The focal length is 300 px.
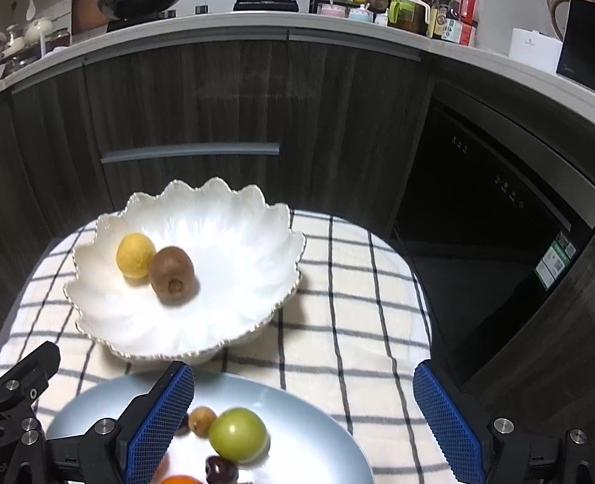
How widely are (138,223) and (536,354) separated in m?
0.649

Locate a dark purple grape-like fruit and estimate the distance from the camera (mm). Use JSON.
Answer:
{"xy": [221, 471], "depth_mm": 183}

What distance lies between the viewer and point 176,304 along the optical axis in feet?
1.095

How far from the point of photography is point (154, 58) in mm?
648

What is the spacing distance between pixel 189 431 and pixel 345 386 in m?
0.164

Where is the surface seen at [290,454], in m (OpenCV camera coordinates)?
(-0.007, 0.187, 0.217)

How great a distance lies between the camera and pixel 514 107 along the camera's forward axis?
1.329 ft

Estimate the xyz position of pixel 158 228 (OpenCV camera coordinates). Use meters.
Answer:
(-0.206, -0.024, 0.411)

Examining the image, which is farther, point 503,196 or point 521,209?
point 503,196

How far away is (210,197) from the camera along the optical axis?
431 millimetres

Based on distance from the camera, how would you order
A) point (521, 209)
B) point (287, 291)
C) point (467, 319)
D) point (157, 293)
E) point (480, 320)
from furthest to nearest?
point (467, 319) > point (480, 320) > point (521, 209) > point (157, 293) > point (287, 291)

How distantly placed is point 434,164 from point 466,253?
0.276 metres

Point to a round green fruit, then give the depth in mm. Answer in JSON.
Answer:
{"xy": [238, 433], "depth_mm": 194}

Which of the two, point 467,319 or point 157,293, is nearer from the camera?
point 157,293

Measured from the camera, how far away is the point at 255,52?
0.675 meters

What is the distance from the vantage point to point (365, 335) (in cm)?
33.0

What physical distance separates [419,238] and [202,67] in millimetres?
778

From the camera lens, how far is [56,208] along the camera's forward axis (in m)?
0.908

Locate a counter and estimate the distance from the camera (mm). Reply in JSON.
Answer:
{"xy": [347, 23], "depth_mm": 611}

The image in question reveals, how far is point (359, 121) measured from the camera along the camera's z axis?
2.672ft
